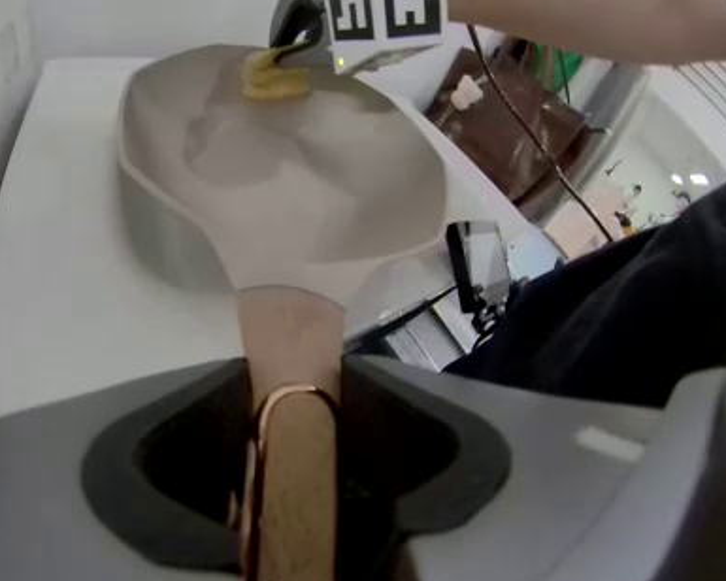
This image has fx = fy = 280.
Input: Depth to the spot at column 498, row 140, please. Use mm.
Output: About 614 millimetres.
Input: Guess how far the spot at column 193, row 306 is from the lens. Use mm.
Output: The spot at column 193, row 306 sits about 162 millimetres away.
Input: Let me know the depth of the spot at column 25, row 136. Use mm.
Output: About 109 millimetres from the camera.
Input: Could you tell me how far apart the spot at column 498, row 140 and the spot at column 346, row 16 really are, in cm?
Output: My estimate is 60.3 centimetres.
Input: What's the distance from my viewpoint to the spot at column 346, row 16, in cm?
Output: Close to 13.8 centimetres.
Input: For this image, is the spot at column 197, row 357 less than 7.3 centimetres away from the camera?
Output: no
